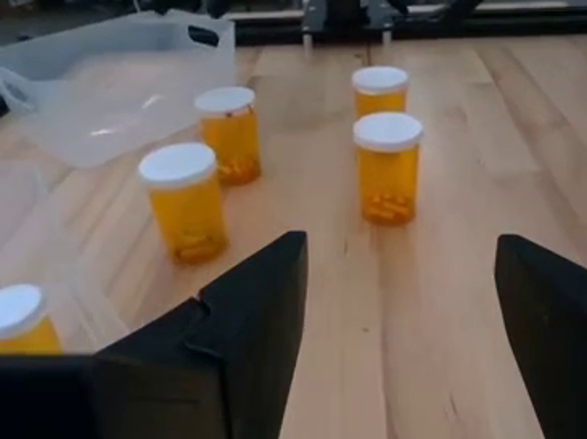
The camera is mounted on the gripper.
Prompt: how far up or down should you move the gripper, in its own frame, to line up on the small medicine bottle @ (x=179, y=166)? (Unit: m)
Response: 0.045m down

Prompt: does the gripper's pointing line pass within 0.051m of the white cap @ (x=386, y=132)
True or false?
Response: true

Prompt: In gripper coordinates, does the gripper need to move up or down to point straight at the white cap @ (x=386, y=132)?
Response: down

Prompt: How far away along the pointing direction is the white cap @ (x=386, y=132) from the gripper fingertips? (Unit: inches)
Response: 8.8in

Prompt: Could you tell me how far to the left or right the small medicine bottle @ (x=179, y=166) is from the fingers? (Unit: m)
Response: 0.119m left

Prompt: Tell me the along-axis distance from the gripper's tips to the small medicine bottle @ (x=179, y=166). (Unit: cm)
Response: 19.0cm

